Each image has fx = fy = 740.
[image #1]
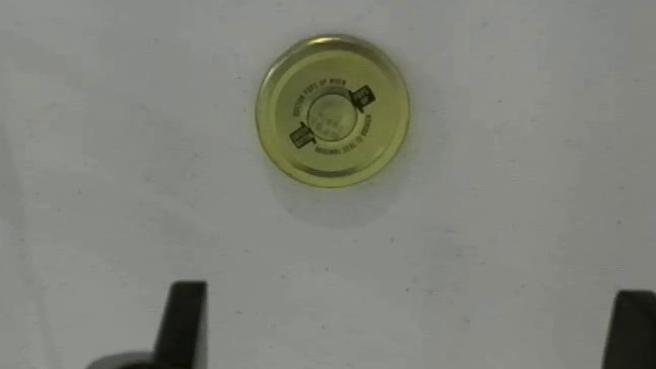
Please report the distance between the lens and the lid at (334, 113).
Maybe 31.5 cm.
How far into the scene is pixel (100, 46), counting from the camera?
31.3 cm from the camera.
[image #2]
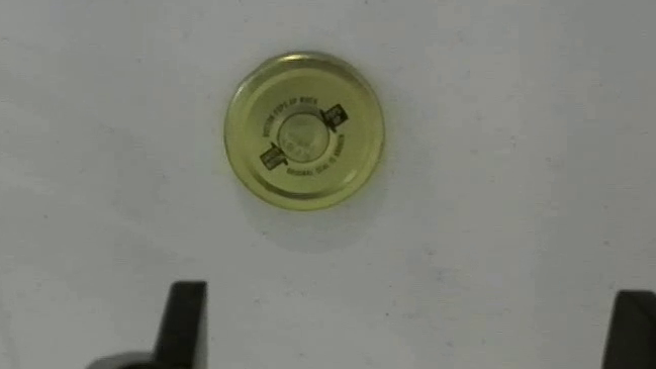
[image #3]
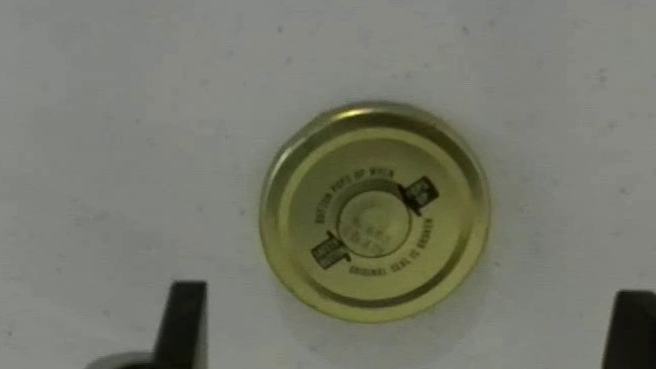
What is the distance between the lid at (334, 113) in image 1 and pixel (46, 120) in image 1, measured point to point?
About 12.8 cm apart.
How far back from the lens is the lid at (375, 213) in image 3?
20.6 cm from the camera.
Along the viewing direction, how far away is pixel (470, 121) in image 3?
About 21.0 cm from the camera.
